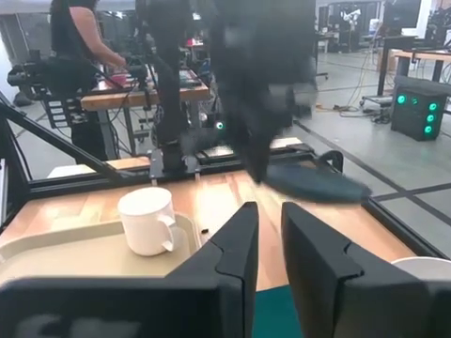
Determine if the end effector, advanced 40 centimetres along its pointing direction, would still be short of the dark green napkin at (x=276, y=322).
Answer:
no
To get my fingers lined up with the dark green napkin at (x=276, y=322), which way and how far do I move sideways? Use centimeters.
Answer:
right by 3.5
Vertically, in the gripper's view, how far is the dark green napkin at (x=276, y=322) from the jaws' center line? Use centimeters.
Answer:
down by 26.0
